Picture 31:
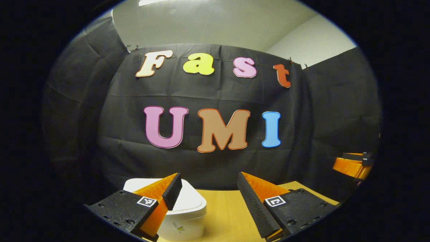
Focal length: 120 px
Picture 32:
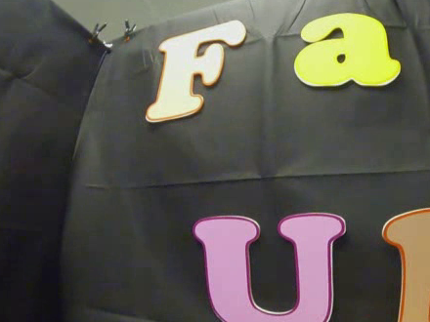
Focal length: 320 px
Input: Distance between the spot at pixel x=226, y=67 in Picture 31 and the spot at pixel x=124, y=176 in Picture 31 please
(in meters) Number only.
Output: 1.227
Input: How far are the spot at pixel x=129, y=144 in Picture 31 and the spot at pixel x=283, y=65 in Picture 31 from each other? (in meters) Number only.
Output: 1.343
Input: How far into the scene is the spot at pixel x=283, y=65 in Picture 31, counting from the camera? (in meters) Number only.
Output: 0.718
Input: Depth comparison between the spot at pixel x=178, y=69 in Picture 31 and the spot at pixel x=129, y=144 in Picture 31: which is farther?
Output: spot at pixel x=178, y=69 in Picture 31
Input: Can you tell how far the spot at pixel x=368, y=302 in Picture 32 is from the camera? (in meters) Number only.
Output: 0.536
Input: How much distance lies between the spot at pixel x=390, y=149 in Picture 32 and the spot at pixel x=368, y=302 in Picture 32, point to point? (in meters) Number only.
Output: 0.381
